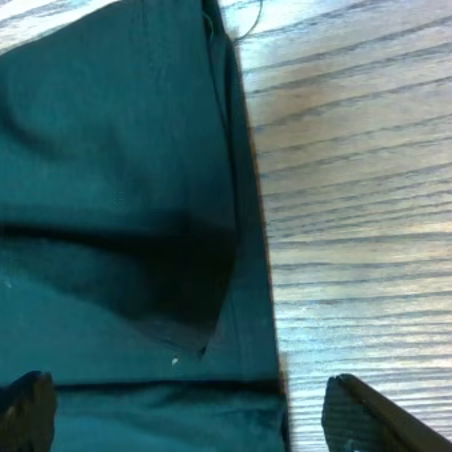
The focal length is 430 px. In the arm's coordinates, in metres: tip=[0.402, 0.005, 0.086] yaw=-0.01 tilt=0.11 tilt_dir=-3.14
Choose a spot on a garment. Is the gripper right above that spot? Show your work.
Garment: pixel (15, 227)
Where the gripper would land: (213, 231)
Offset right in the image ≈ -0.087 m
Offset up in the image ≈ -0.003 m
Image right, in the arm's axes = (cos(yaw), sin(yaw)) = (cos(-0.01), sin(-0.01)) = (1.000, -0.010)
Image up, in the arm's axes = (-sin(yaw), cos(yaw)) = (0.010, 1.000)
Move = offset right × image right + offset up × image up = -0.087 × (1.000, -0.010) + (-0.003) × (0.010, 1.000) = (-0.087, -0.002) m
Target = tip + move = (0.402, 0.005) + (-0.087, -0.002) = (0.315, 0.003) m
Length of the move = √((-0.087)² + (-0.002)²) = 0.087 m
Lined up (within 0.02 m)? 0.087 ≥ 0.02, so no
